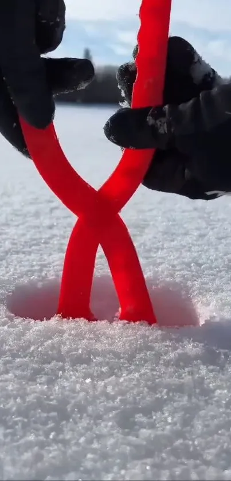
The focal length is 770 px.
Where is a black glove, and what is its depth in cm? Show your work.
Location: (159, 121)
Edges: (160, 190), (169, 38)
Apparent span = sqrt((169 - 160)^2 + (190 - 38)^2) = 152 px
Real span: about 11.5 cm
Depth = focal length * real span / apparent span = 770 * 11.5 / 152 = 58.3 cm
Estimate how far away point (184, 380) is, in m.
0.500
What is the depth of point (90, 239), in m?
0.620
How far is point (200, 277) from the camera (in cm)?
67.9
